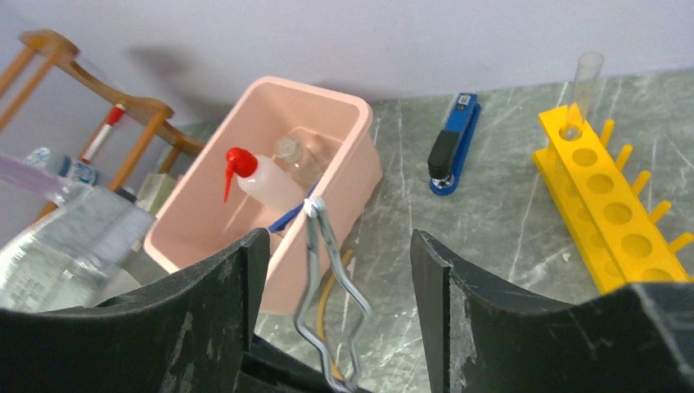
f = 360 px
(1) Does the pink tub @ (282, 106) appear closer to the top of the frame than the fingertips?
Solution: Yep.
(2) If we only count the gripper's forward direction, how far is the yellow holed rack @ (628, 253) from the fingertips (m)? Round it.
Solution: 0.08 m in the pointing direction.
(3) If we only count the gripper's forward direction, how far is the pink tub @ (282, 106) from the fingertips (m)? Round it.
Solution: 0.37 m in the pointing direction.
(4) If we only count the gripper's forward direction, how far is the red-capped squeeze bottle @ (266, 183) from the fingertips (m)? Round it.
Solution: 0.25 m in the pointing direction.
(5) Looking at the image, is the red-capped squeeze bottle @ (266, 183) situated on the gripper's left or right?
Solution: Going by the photo, left.
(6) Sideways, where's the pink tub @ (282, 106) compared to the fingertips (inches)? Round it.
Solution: Roughly 4 in to the left.
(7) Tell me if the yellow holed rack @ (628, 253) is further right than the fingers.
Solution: yep
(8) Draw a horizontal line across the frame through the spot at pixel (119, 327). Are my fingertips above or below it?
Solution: In the frame, the fingertips are above the spot at pixel (119, 327).
